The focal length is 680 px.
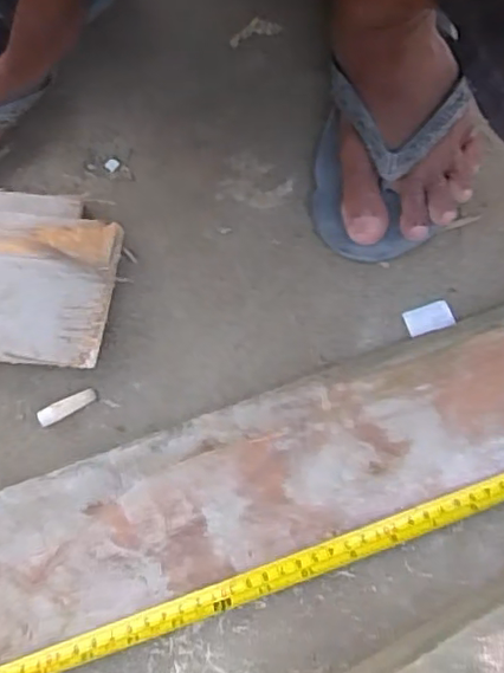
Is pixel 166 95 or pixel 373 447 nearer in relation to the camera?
pixel 373 447

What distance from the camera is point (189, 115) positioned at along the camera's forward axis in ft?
1.620

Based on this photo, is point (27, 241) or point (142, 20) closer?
point (27, 241)

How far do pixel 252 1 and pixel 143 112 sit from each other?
12.7 cm

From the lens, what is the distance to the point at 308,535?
0.417 meters

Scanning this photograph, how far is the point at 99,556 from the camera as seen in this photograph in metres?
0.417

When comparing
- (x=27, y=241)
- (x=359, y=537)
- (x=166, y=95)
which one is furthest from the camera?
(x=166, y=95)

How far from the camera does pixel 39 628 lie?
1.347 feet

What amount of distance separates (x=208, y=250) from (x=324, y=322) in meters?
0.095

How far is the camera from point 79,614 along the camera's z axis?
0.413 meters

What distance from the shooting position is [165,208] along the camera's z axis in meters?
0.479

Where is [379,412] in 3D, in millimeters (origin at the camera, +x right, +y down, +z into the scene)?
(79, 45, 431)

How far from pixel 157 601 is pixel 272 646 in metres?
0.070

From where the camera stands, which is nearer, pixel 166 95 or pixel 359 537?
pixel 359 537

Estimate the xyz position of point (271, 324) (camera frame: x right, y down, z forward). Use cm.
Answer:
(1.3, -0.9, 45.9)

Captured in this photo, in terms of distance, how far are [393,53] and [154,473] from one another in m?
0.306

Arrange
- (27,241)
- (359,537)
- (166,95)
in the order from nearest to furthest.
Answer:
1. (359,537)
2. (27,241)
3. (166,95)

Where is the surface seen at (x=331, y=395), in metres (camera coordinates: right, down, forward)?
(0.050, 0.035, 0.433)

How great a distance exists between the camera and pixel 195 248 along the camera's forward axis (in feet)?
1.552

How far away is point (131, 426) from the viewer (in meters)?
0.445

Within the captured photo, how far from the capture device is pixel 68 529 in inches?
16.60

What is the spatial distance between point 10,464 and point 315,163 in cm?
28.1

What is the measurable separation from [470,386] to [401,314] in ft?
0.206
